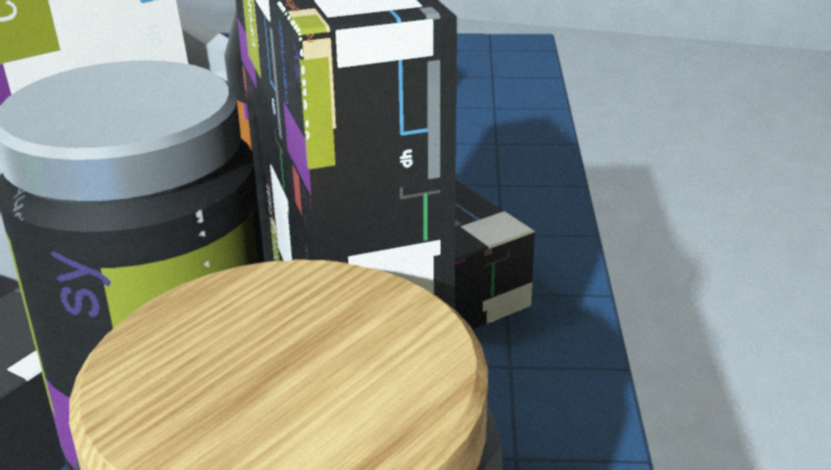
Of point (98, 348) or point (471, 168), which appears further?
point (471, 168)

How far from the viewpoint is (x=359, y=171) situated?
209 millimetres

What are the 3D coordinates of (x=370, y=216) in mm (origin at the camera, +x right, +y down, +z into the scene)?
(-10, -4, 215)

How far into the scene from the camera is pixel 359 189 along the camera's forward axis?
211mm

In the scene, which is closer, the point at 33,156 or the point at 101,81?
the point at 33,156

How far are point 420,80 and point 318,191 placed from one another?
3.2 centimetres

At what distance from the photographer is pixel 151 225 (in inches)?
9.44

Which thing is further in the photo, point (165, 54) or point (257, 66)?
point (165, 54)

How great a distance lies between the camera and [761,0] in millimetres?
2642

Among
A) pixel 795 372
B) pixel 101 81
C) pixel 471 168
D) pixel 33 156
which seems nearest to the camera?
pixel 33 156

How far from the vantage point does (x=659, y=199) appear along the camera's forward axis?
194.9cm

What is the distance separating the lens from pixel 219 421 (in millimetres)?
158

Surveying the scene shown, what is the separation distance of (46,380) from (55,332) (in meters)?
0.026

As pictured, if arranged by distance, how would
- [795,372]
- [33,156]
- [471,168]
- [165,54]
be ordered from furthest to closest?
[795,372] → [471,168] → [165,54] → [33,156]

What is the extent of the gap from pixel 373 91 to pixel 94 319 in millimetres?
102

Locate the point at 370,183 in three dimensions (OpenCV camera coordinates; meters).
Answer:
(-0.010, -0.011, 0.211)

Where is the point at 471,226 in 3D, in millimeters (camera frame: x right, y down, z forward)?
(23, -3, 410)

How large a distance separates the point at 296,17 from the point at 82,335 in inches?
4.31

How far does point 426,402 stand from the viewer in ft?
0.531

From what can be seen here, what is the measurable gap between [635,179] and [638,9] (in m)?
0.912

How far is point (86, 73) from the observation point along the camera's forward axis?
0.894 ft

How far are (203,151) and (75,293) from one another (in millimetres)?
48

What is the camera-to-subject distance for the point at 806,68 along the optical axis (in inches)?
100.31
